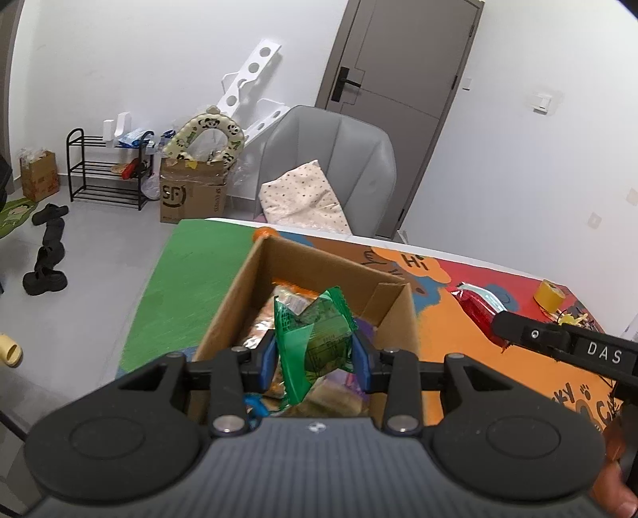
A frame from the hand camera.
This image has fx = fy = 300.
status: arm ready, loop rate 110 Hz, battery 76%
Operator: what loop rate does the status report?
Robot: The status reports a loop rate of 110 Hz.
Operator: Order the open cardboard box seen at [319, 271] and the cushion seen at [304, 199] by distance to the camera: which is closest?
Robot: open cardboard box
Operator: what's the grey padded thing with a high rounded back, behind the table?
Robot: a chair
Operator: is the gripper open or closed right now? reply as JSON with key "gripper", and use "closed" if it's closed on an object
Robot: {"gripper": "closed"}
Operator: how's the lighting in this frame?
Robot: bright and even
